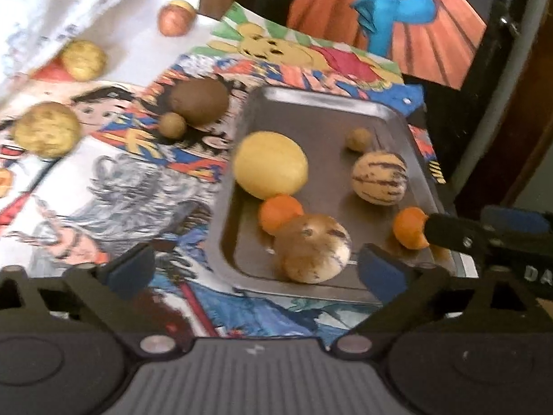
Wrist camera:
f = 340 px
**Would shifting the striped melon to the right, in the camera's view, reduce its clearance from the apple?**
No.

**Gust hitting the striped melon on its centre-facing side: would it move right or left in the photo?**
Right.

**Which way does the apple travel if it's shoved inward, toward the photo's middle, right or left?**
Right.

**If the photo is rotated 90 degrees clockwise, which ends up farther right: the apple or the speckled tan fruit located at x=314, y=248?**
The apple.

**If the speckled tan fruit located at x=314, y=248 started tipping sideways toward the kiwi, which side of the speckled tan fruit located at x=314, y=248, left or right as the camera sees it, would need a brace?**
Left.

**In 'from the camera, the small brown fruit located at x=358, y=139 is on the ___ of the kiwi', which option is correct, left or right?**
Right.

